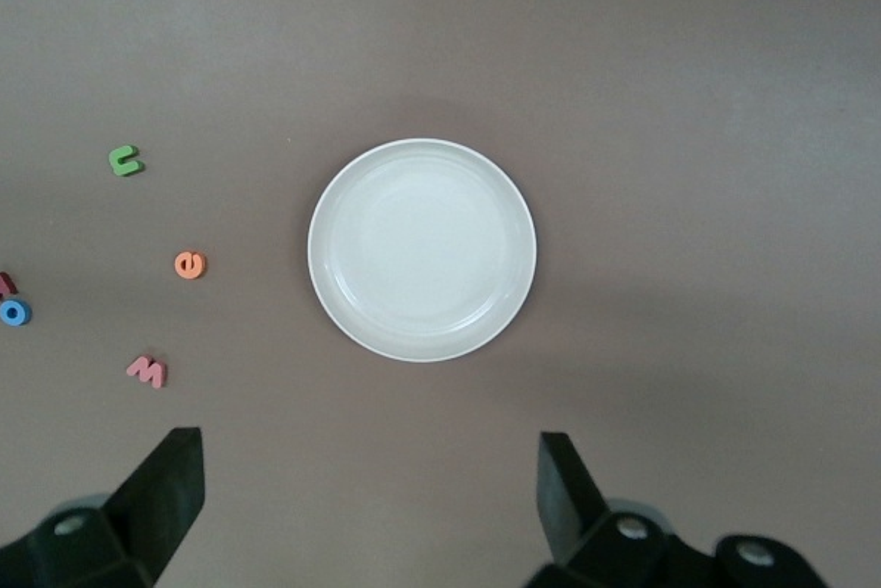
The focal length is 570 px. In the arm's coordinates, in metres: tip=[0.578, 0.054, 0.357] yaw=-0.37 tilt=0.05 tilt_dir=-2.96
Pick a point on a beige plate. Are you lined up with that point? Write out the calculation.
Beige plate: pixel (423, 249)
Spot straight below the gripper: (415, 246)
Error right in the picture ≈ 0.007 m
Error up in the picture ≈ -0.004 m
Picture right, in the arm's axes = (cos(yaw), sin(yaw)) = (cos(-0.37), sin(-0.37)) = (0.932, -0.362)
Picture up, in the arm's axes = (-sin(yaw), cos(yaw)) = (0.362, 0.932)
Move = error right * picture right + error up * picture up = 0.007 * (0.932, -0.362) + (-0.004) * (0.362, 0.932) = (0.005, -0.006) m
Target = tip + move = (0.578, 0.054) + (0.005, -0.006) = (0.583, 0.048) m
Length of the move = sqrt(0.005^2 + (-0.006)^2) = 0.008 m
Lined up (within 0.02 m)? 0.008 < 0.02, so yes
